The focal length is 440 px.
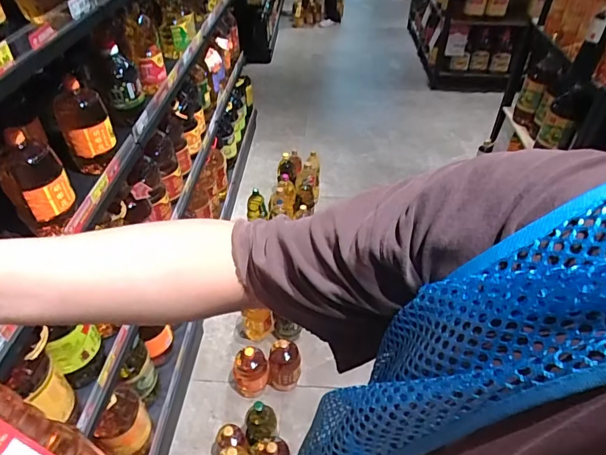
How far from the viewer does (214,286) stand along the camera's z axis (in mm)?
385

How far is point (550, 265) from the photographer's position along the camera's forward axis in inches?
8.53

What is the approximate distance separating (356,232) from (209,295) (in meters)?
0.152

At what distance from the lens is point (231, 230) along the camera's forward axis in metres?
0.404

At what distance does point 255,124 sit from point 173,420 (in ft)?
6.398

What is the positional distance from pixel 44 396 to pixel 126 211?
51.9cm

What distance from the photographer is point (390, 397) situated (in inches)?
9.84

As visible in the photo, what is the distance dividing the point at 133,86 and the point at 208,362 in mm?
1043

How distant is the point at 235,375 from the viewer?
5.219 feet

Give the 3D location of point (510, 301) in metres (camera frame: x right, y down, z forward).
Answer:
(0.103, 0.037, 0.219)

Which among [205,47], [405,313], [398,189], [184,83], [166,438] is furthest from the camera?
[205,47]

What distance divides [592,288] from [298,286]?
0.197m

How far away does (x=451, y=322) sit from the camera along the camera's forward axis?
0.246 metres

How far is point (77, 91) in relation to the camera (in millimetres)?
1041

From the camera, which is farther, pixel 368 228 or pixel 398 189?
pixel 398 189

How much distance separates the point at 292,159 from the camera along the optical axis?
2389 mm

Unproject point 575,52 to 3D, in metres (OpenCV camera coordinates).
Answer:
(0.888, -0.572, 1.422)

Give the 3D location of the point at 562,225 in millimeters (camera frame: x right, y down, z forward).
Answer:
(129, -1, 219)

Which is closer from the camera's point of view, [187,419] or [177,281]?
[177,281]

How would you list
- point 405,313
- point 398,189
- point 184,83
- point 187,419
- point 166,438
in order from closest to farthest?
point 405,313 → point 398,189 → point 166,438 → point 187,419 → point 184,83

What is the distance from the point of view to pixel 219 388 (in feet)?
5.506

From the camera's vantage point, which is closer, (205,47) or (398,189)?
(398,189)

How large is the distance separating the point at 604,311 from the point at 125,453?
4.612 ft
